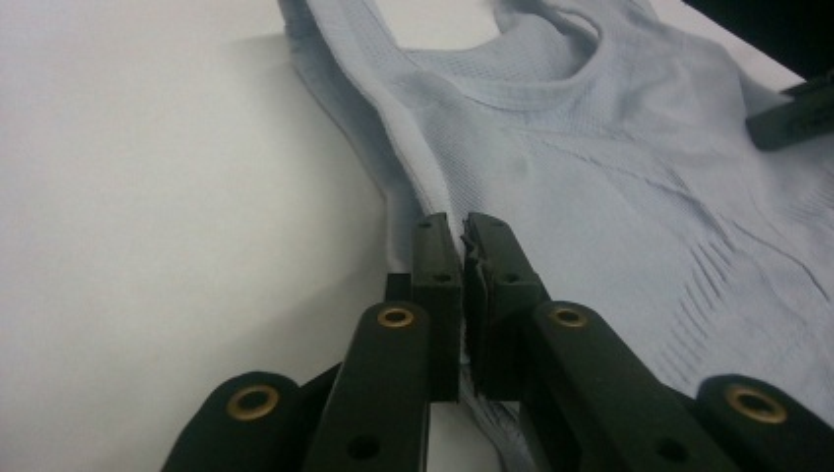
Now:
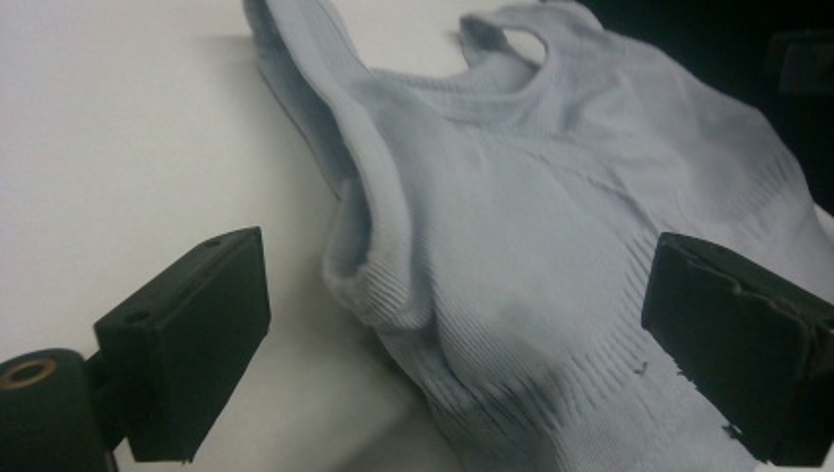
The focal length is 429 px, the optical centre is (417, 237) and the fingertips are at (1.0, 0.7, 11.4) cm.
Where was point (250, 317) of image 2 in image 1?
[384, 261]
